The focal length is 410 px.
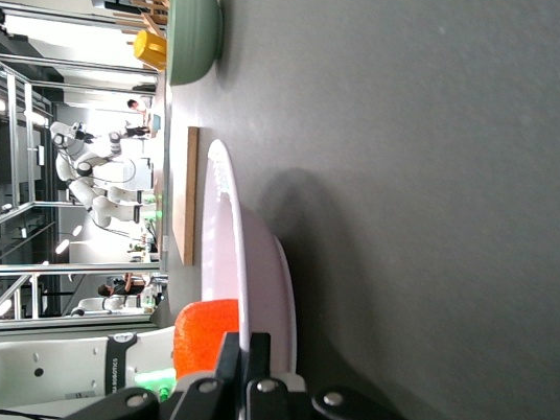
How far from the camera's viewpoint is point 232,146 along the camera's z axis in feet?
1.279

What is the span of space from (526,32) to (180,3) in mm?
404

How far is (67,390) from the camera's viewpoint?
69.3 cm

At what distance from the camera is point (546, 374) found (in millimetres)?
85

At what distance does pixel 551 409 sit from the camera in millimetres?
84

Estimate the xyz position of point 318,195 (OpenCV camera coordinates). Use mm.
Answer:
(18, -7, 196)

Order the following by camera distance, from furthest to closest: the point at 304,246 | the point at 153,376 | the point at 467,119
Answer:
the point at 153,376 > the point at 304,246 > the point at 467,119

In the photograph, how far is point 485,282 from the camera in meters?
0.101

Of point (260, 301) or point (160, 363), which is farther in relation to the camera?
point (160, 363)

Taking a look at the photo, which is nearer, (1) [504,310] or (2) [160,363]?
(1) [504,310]

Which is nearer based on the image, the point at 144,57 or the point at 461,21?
the point at 461,21

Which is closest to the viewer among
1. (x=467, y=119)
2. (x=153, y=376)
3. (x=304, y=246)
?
(x=467, y=119)

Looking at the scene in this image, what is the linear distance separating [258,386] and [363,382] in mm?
55

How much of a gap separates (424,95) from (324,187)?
2.90 inches

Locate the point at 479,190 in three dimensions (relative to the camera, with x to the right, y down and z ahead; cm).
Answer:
(5.0, -0.5, 10.4)

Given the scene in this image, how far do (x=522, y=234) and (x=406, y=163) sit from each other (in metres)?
0.048

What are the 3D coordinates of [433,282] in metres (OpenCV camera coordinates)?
(0.045, 0.021, 0.119)

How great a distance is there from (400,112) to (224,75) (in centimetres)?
34.4

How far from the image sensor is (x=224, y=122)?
17.17 inches

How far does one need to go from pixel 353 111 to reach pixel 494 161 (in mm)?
76

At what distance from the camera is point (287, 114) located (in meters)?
0.241

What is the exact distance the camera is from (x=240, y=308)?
0.512ft

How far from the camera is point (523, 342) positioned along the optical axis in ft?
0.295
